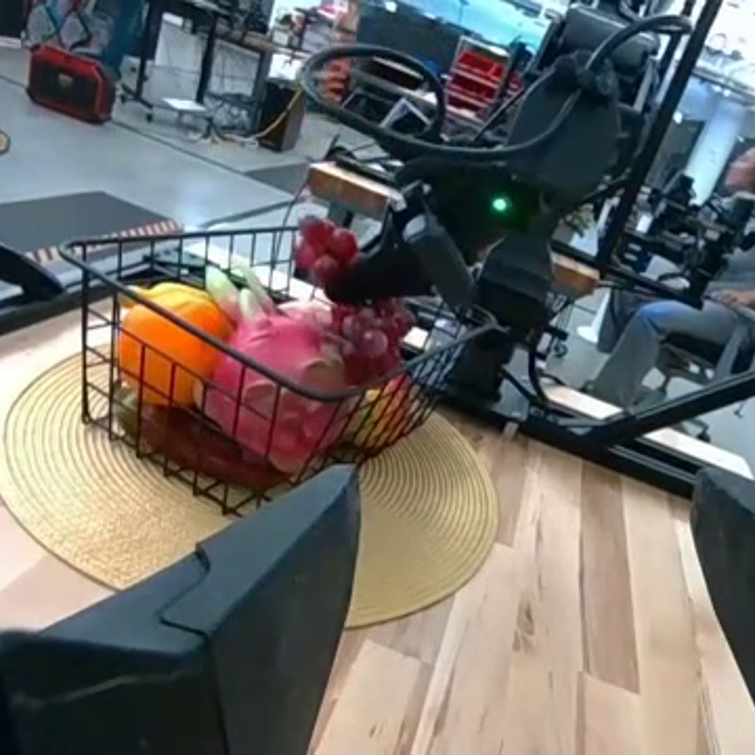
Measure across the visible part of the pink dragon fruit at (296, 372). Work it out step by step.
Actual size ~ 7.8 cm
Edge pixels: (215, 370), (345, 374)
Size in the image = sqrt((345 - 215)**2 + (374 - 370)**2) = 130 px
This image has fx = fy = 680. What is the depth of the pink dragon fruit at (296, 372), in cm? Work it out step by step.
Depth = focal length * actual size / size in the image = 680 * 7.8 / 130 = 40.8 cm
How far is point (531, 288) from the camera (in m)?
0.484
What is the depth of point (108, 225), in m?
3.073
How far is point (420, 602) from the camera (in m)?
0.436
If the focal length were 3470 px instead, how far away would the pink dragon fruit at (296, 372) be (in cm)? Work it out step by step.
Depth = focal length * actual size / size in the image = 3470 * 7.8 / 130 = 208.2 cm
